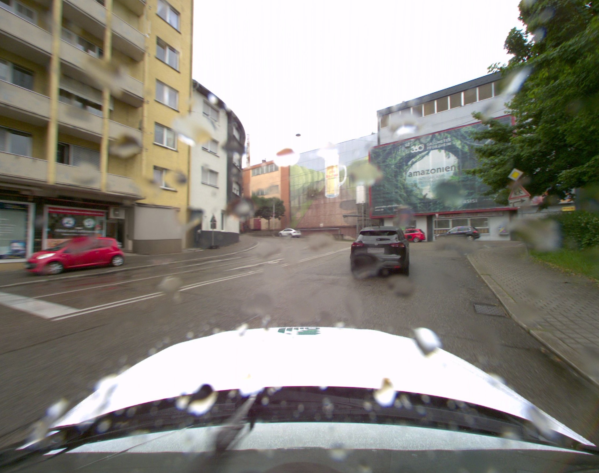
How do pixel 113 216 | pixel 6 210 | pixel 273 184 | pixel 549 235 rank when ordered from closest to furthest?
pixel 6 210
pixel 549 235
pixel 113 216
pixel 273 184

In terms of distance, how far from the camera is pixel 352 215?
47.4 m

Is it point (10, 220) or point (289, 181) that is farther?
point (289, 181)

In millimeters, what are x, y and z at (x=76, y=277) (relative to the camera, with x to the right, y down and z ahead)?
(-9160, 1666, 10477)

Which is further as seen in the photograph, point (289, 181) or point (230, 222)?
point (289, 181)

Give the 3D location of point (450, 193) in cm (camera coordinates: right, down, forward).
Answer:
(1763, -495, 3041)

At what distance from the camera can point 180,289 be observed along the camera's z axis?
22.5 ft

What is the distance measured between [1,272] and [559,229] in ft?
80.7

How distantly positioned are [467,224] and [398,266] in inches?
1024

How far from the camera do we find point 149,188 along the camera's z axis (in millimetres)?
16634

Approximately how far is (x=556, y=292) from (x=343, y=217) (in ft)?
142

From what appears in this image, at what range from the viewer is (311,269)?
9679mm

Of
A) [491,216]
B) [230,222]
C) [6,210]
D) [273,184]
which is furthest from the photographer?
[273,184]

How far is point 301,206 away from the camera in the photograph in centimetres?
5449

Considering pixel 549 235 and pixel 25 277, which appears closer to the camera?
pixel 25 277

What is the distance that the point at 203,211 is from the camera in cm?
2095

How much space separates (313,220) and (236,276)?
44755mm

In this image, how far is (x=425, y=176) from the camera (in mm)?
31988

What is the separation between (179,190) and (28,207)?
8019 mm

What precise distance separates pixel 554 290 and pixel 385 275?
12.0 feet

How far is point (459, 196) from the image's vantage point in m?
29.9

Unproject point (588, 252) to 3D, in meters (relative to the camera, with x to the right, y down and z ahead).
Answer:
(8.65, 0.46, 7.89)

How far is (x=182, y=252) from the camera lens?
19.2 m
